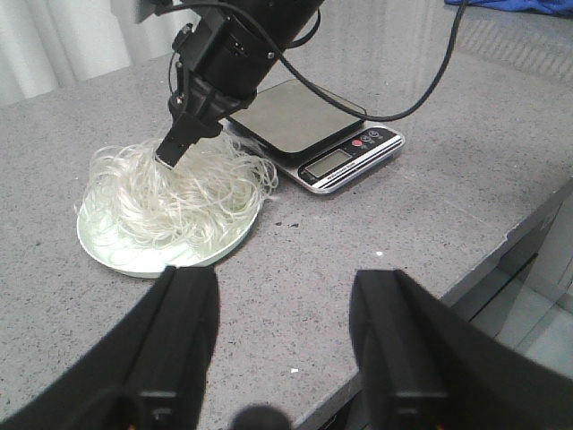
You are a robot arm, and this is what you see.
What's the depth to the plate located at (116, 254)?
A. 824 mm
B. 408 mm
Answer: B.
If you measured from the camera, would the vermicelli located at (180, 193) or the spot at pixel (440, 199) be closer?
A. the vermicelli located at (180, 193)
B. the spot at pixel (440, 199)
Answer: A.
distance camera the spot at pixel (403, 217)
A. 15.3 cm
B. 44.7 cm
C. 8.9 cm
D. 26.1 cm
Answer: B.
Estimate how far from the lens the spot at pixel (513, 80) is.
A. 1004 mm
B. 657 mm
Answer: B.
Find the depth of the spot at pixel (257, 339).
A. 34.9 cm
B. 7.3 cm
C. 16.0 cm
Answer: A.
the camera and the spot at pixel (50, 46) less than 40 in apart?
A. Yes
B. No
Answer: A.
